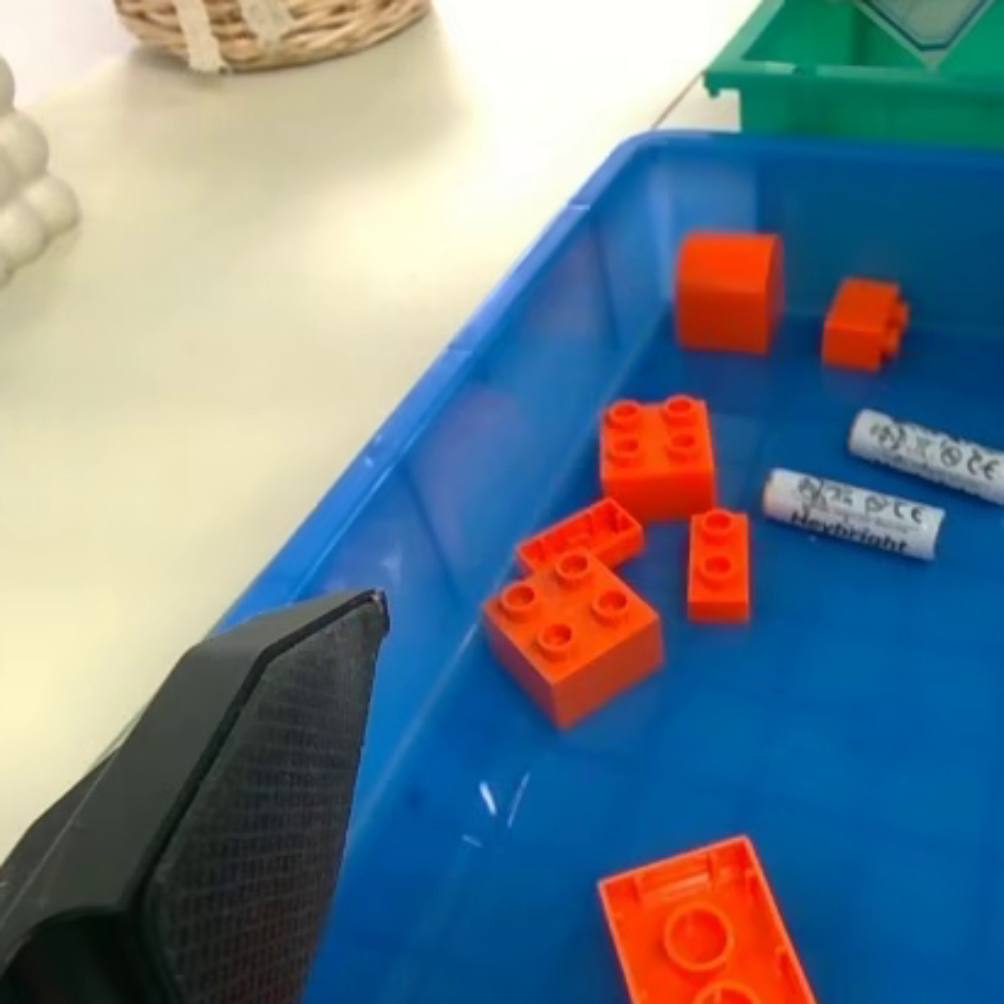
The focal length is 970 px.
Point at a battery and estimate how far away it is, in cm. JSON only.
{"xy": [810, 503], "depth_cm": 25.1}
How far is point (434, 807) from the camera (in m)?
0.21
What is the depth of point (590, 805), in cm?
20.8
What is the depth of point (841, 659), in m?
0.23
